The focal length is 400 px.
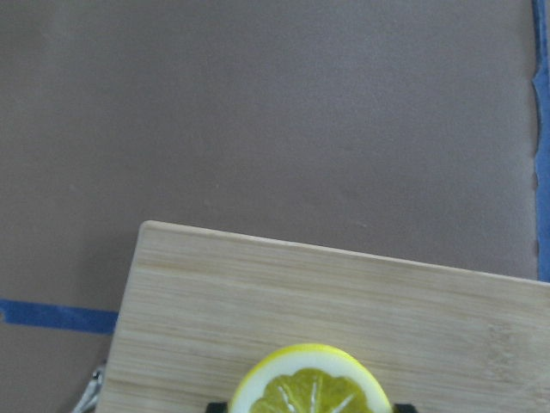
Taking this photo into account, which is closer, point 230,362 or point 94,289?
point 230,362

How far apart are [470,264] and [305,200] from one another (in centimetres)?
8.3

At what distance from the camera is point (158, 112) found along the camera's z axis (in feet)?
0.665

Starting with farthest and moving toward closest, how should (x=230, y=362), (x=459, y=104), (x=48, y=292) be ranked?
(x=459, y=104) → (x=48, y=292) → (x=230, y=362)

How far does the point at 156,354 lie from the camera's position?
0.161 m

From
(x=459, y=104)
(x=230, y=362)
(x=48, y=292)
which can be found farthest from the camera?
(x=459, y=104)

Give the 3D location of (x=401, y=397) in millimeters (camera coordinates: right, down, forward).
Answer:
(51, 77, 160)

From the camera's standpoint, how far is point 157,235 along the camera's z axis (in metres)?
0.172

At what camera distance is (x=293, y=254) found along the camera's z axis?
0.171m

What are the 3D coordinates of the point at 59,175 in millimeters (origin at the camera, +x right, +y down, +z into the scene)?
(-106, -15, 195)

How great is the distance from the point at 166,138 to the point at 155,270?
6.9 centimetres

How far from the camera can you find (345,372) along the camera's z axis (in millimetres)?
136

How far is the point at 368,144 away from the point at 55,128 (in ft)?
0.518

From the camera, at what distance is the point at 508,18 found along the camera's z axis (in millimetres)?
217

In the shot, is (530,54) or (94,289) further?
(530,54)

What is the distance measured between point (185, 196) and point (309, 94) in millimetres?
83

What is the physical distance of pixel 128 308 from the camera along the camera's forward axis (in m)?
0.165

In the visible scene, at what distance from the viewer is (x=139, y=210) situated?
0.191m

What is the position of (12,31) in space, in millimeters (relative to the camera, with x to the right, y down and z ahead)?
(-142, -93, 212)

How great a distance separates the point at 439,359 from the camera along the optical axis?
16.3 centimetres

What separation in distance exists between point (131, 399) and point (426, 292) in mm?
128

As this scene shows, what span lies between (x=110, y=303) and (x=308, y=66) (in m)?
0.152
